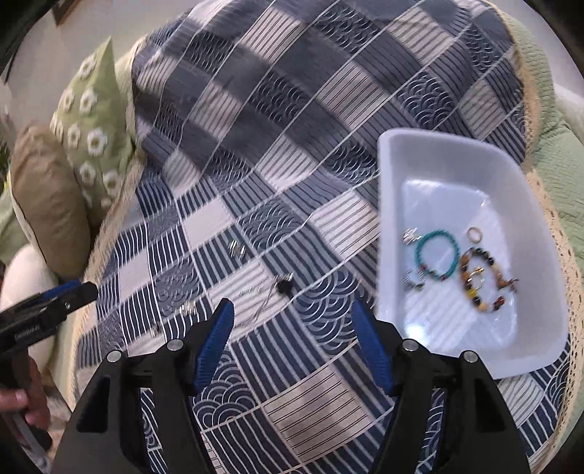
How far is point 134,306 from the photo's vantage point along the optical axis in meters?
0.26

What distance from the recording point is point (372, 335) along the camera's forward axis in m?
0.08

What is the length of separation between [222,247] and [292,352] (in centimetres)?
16.0

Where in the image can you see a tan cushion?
[47, 204]

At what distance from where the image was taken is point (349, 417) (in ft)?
0.47

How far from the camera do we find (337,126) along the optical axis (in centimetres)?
28.0

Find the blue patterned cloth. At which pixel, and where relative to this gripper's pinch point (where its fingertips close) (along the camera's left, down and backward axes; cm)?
[256, 128], offset (5.3, -20.9, -17.6)

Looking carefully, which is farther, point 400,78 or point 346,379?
point 400,78

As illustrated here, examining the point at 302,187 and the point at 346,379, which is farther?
the point at 302,187

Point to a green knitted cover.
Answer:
(555,146)

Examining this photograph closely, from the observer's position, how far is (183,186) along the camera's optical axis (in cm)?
38.6

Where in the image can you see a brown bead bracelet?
(482,288)

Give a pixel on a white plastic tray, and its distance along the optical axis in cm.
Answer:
(431, 157), 24.4 cm

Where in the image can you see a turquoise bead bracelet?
(436,255)

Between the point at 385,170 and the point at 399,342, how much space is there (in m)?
0.18

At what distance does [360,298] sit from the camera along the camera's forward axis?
0.679ft

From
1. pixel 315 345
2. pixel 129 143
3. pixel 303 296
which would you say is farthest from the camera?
pixel 129 143

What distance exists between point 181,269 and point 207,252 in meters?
0.04

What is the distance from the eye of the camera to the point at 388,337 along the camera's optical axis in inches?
3.08

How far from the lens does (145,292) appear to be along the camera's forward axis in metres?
0.27

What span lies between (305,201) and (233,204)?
0.358ft

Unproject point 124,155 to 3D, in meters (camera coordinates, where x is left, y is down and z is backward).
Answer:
(0.306, -0.161, -0.308)

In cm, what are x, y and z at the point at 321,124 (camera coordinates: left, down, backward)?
(-4.3, -16.7, -28.4)
